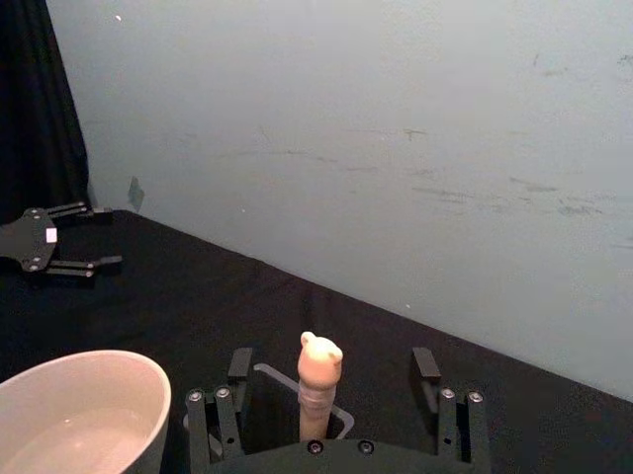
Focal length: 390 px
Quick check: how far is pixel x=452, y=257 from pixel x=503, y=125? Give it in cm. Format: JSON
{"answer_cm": 14.3}

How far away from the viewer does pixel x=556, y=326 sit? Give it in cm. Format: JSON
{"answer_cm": 37.5}

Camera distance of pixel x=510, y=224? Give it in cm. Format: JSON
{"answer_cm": 37.4}

